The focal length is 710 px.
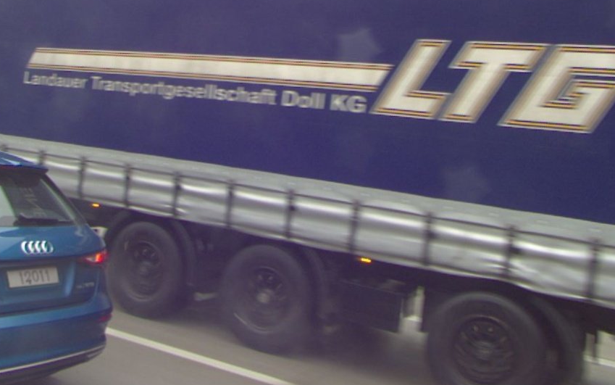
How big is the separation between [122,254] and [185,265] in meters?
0.28

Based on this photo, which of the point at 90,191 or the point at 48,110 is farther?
the point at 48,110

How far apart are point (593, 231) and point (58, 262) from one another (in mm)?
3647

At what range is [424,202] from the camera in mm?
5376

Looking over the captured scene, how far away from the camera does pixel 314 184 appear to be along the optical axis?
577 cm

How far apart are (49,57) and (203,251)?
4728 mm

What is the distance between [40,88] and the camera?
7.13m

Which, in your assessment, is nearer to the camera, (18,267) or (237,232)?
(18,267)

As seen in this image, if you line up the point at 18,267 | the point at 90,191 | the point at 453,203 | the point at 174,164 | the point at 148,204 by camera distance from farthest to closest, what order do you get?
1. the point at 174,164
2. the point at 453,203
3. the point at 148,204
4. the point at 90,191
5. the point at 18,267

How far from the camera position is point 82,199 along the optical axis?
2643 mm

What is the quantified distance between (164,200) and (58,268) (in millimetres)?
640

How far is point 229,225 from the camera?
3.52 meters

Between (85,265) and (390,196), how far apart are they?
3.36 m

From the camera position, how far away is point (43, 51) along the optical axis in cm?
722

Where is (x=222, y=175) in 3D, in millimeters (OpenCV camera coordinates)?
(-732, -146, 6118)

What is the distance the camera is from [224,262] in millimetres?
2965

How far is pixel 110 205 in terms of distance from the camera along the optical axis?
9.02 feet

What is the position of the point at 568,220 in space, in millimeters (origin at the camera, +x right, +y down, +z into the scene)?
(1726, 175, 4980)

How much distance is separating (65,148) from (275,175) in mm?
2374

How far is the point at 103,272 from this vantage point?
96.9 inches

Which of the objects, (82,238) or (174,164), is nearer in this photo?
(82,238)

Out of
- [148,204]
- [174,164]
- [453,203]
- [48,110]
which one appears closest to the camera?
[148,204]

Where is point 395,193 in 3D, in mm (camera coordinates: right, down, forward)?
(654, 9, 5507)
